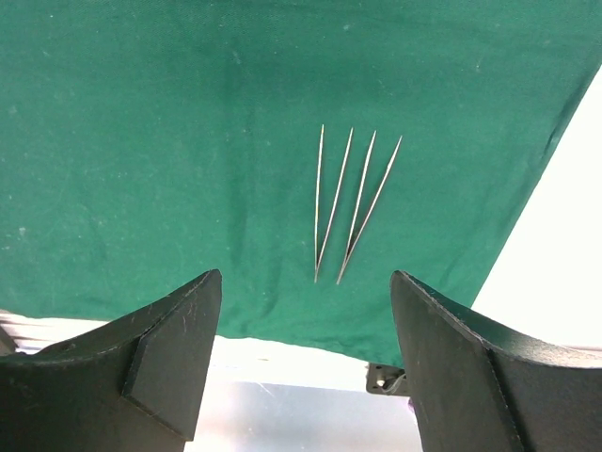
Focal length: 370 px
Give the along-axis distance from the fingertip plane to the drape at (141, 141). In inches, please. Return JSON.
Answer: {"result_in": 4.6}
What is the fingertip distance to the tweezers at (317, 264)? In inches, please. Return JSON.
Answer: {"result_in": 5.6}
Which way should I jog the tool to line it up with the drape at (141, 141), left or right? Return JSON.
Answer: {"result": "left"}
